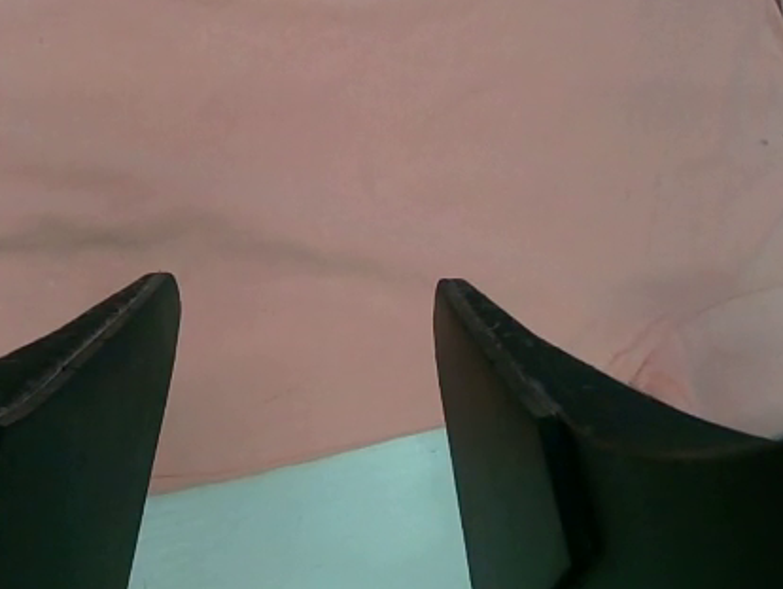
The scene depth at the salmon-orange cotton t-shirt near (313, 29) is three hundred forty-four millimetres.
